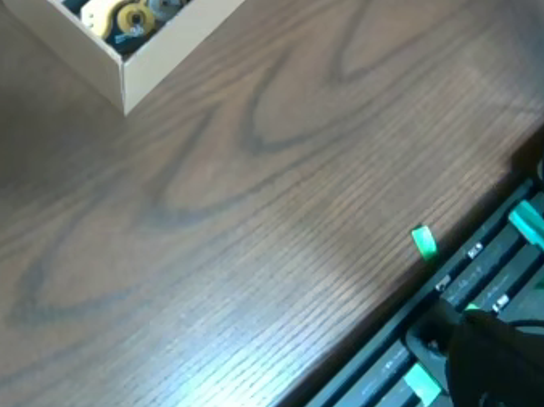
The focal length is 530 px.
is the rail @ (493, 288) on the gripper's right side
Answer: yes
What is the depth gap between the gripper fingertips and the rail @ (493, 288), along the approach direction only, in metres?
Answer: That'd be 0.237 m.
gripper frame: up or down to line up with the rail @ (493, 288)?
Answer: You'd move down.
